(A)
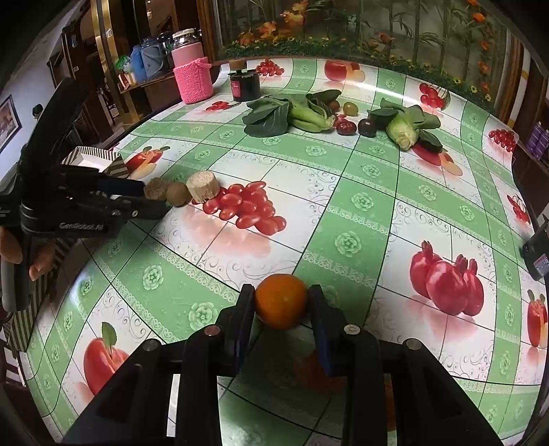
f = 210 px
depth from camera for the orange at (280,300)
The orange at (280,300) sits about 4.1 inches away.
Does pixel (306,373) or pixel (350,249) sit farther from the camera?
Pixel (350,249) lies farther out.
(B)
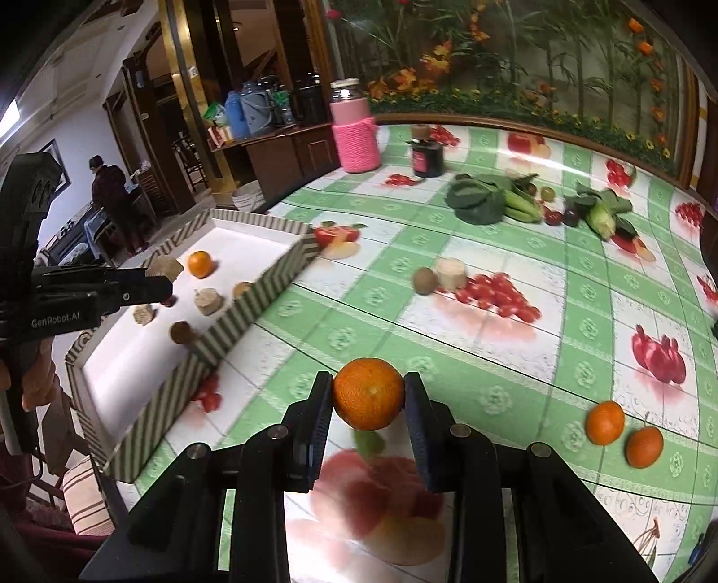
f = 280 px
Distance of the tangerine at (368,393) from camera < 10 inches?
yes
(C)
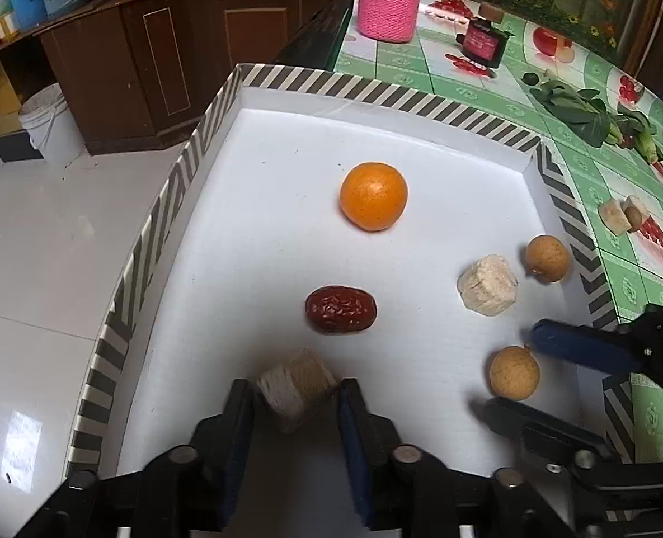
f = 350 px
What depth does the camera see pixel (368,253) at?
Close to 6.7 inches.
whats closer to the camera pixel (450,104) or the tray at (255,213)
The tray at (255,213), by the look of it.
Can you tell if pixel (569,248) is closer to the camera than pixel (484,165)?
yes
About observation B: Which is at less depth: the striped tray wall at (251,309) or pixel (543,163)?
Should be the striped tray wall at (251,309).
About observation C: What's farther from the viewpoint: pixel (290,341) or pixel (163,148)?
Pixel (163,148) is the farther one.
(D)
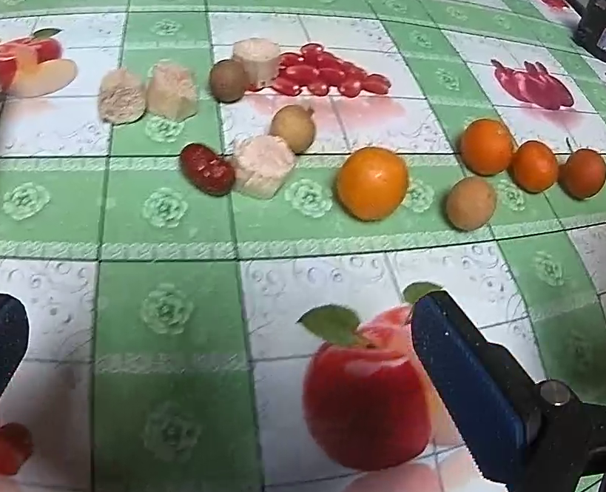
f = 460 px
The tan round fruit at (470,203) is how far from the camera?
Close to 8.5 inches.
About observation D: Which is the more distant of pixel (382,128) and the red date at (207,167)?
Probably pixel (382,128).
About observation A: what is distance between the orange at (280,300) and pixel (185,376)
It's about 2.5 inches.
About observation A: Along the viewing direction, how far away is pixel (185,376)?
1.9 inches, roughly.
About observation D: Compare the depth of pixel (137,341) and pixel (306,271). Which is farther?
Pixel (306,271), by depth.
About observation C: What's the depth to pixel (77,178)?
Estimated at 48.1 inches.
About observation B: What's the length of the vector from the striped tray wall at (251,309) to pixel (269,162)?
I'd say 60.9 inches.
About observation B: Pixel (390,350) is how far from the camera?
I'd say 8.3 inches.
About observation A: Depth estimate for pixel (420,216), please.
About 6.6 inches.
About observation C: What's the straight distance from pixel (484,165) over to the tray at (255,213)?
Somewhere around 6.7 inches.
